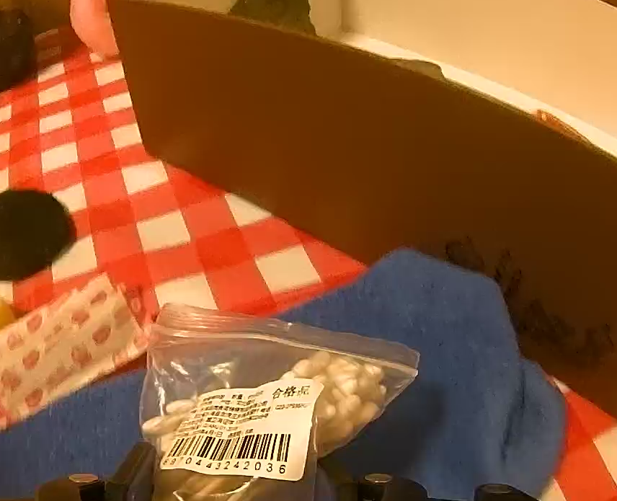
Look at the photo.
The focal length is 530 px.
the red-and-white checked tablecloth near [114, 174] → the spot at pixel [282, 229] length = 124 millimeters
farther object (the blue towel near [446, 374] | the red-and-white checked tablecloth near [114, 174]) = the red-and-white checked tablecloth
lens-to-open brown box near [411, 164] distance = 217 millimeters
